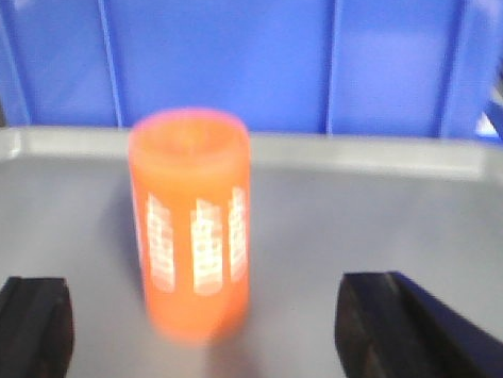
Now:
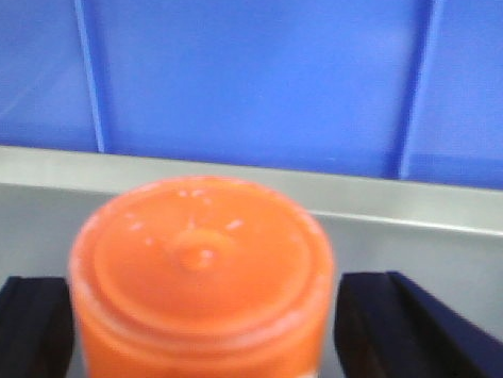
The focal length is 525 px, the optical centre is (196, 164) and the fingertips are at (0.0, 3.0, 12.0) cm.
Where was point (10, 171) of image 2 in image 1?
[57, 143]
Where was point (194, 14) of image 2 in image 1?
[182, 22]
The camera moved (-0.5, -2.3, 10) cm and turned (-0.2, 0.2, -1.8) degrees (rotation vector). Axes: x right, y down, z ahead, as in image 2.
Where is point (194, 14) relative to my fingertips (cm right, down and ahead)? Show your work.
Match in image 1: (182, 22)
Lens distortion: small, but there's too little parallax to triangulate reliably
Estimated depth ≈ 22.5 cm
Right of the camera = (x − centre x) × depth ÷ focal length = (194 − 196) × 22.5 ÷ 525 = -0.1 cm
Down from the camera = (y − centre y) × depth ÷ focal length = (14 − 164) × 22.5 ÷ 525 = -6.4 cm
Offset = (right, down, depth) − fingertips = (-0.1, -6.4, 22.5) − (0.0, 3.0, 12.0) = (-0.1, -9.4, 10.5) cm
Is that point where the fingertips would close? no
